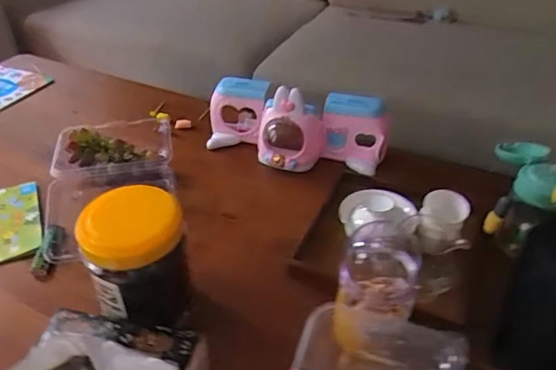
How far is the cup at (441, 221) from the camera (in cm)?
53.9
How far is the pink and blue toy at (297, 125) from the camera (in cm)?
70.1
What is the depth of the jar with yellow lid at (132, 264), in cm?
48.9
